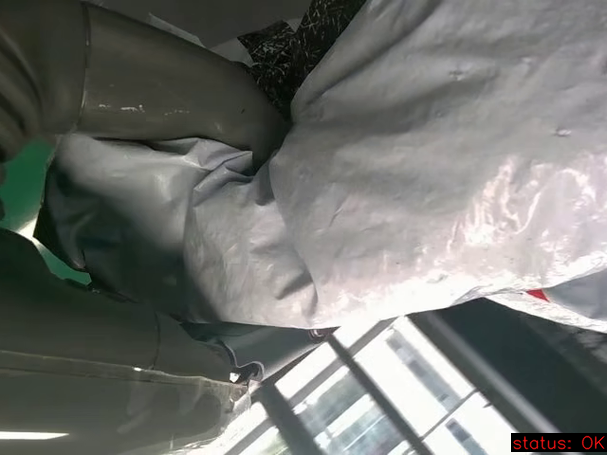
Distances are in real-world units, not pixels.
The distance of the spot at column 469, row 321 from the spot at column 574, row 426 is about 10.0 cm.
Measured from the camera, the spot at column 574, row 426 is 30.1 cm away.
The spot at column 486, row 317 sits 34.6 cm from the camera.
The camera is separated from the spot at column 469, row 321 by 34.9 cm.
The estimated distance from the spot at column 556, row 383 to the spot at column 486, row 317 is 6.7 cm.
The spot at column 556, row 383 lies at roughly 31.4 cm from the camera.
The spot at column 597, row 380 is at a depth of 30.7 cm.
